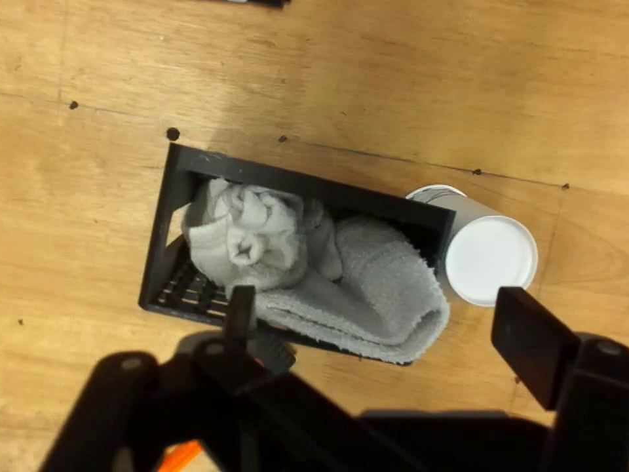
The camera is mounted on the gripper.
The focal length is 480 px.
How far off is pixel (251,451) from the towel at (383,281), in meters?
Best guess: 0.150 m.
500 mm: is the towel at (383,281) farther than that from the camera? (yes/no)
No
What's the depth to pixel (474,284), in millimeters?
I'd say 275 mm.
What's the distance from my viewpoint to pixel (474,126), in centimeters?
The depth is 35.5 cm.
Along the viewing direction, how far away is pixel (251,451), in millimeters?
Close to 97 mm.
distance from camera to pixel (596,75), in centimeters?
Roughly 35.7 cm from the viewpoint.
